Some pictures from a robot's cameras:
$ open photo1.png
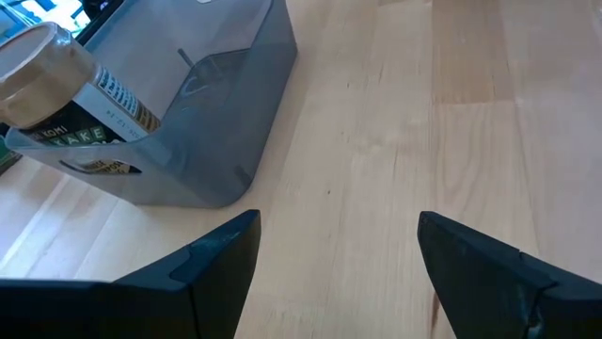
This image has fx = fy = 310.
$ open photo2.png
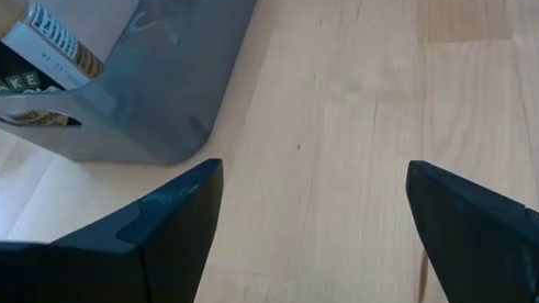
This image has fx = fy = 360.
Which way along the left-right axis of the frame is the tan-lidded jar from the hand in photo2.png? left
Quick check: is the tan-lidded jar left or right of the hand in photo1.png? left
